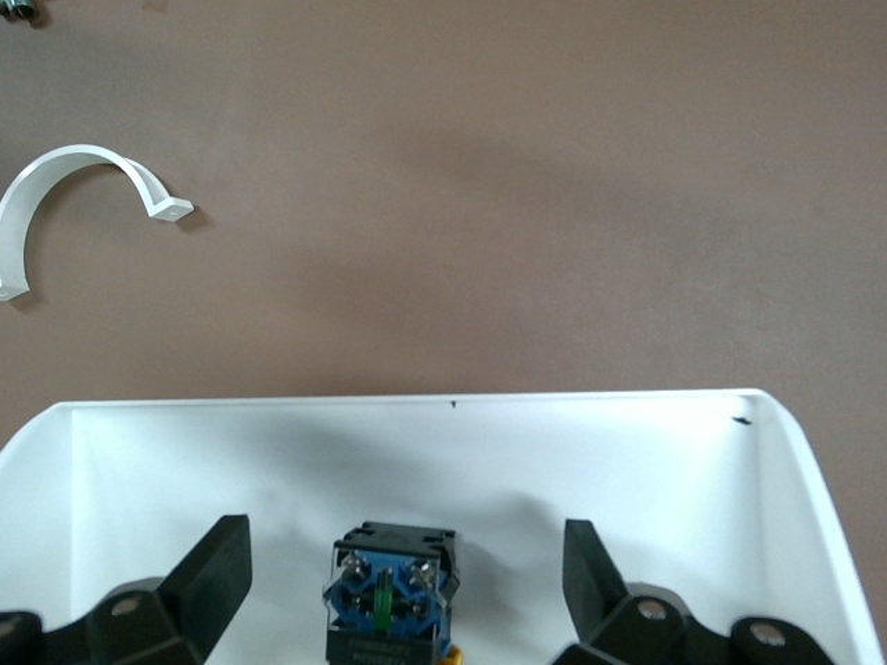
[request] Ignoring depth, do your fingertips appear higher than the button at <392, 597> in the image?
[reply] Yes.
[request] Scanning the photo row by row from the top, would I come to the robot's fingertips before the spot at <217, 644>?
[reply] Yes.
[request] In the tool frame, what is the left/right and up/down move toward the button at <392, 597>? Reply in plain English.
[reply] About 0.005 m left and 0.018 m down.
